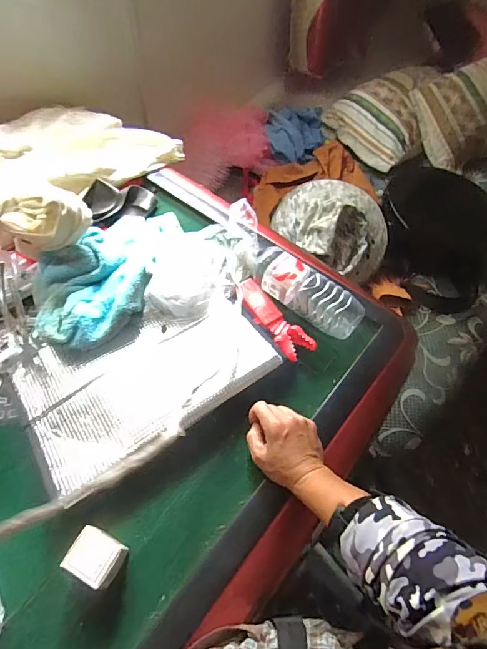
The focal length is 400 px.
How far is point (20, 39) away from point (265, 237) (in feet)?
2.191

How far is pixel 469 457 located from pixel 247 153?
1.161m

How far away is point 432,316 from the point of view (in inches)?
40.63

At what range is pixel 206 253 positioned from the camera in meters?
0.662

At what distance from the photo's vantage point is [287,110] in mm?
1324

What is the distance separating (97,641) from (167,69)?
118.7 centimetres

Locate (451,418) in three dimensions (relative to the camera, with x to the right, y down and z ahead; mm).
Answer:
(655, 295, 1268)

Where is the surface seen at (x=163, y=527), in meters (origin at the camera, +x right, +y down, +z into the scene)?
(-0.096, 0.244, 0.485)

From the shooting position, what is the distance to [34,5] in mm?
802

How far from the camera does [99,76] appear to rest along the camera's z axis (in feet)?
3.070

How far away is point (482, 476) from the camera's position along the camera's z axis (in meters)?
1.213

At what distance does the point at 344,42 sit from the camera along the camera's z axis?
130.5 cm

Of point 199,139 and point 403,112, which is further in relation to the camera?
point 403,112

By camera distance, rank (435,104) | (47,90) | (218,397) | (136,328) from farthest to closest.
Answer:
(435,104) > (47,90) > (136,328) > (218,397)

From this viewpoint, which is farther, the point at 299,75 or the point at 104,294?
the point at 299,75

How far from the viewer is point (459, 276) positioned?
1.107 meters

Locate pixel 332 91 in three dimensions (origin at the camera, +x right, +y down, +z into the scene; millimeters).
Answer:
(301, -789, 1365)

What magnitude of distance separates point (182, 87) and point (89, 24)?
28.3 cm

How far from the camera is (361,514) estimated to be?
0.383 m

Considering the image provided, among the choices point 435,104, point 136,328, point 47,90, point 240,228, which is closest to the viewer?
point 136,328

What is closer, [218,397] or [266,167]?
[218,397]

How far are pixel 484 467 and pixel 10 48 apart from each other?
1622 millimetres

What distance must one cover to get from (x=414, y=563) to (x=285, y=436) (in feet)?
0.602
